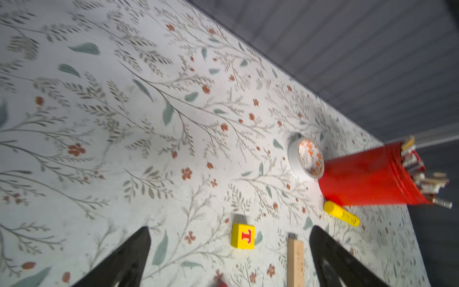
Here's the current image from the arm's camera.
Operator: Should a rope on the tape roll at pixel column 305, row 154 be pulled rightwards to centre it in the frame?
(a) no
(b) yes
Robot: a
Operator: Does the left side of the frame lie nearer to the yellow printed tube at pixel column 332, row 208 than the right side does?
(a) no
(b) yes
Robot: a
